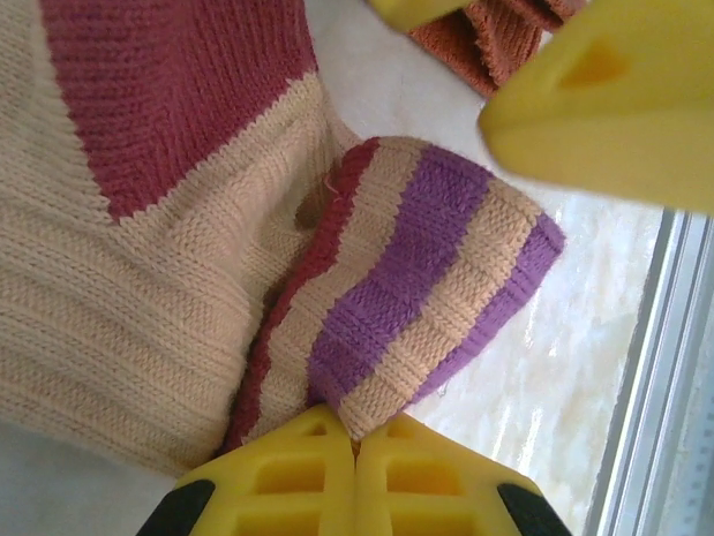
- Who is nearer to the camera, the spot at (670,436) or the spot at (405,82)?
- The spot at (405,82)
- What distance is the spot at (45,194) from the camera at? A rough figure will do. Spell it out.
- Three inches
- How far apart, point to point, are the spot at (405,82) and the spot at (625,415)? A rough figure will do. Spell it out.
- Eight inches
